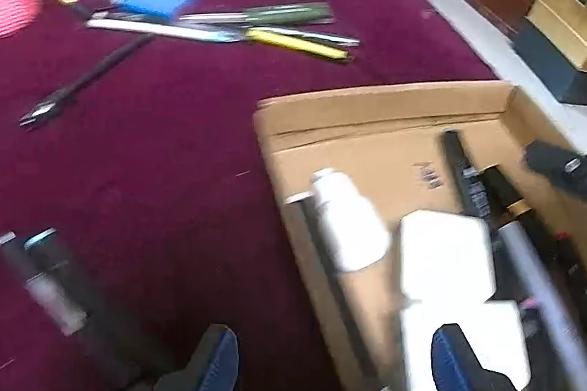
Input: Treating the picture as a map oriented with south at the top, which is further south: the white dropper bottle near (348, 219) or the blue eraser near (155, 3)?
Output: the blue eraser
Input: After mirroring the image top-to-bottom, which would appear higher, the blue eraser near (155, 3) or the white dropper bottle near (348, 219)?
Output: the white dropper bottle
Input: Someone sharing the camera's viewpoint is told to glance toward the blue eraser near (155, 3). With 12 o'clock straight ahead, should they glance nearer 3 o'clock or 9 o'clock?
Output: 9 o'clock
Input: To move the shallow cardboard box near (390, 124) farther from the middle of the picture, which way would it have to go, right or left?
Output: right
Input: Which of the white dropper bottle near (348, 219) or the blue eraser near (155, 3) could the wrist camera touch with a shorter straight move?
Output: the white dropper bottle
